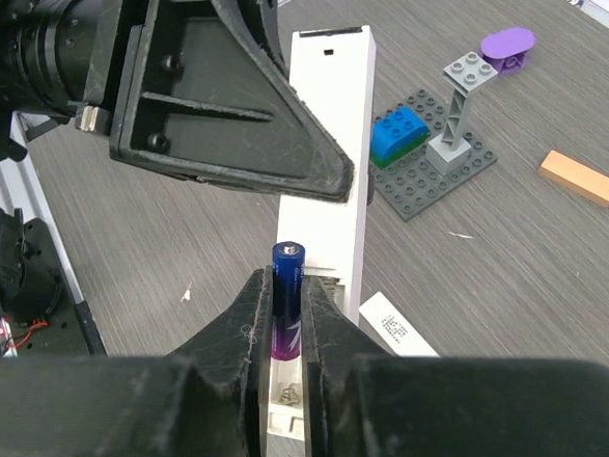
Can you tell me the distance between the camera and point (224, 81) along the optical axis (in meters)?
0.166

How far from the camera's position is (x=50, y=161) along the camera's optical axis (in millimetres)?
577

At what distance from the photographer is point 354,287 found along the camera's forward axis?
16.1cm

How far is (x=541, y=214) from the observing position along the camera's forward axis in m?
0.466

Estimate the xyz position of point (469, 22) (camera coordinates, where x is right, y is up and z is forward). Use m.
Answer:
(0.217, 0.271, 0.594)

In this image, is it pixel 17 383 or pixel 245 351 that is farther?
pixel 245 351

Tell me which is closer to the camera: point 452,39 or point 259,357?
point 259,357

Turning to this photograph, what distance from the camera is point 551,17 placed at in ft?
1.907

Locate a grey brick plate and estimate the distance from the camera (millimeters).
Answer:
(425, 169), 494 millimeters

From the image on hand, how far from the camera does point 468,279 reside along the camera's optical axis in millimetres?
445

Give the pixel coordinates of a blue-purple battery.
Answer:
[287, 299]

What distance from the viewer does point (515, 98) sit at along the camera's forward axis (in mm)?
534

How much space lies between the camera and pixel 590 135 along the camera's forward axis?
50.0 centimetres

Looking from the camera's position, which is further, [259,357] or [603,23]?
[603,23]

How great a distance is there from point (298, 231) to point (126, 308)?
375mm

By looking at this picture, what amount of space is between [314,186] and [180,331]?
353mm

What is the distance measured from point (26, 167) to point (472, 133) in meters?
0.557

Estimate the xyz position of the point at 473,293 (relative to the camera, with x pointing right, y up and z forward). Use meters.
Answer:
(0.165, -0.063, 0.439)

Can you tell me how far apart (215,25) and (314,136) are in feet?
0.198
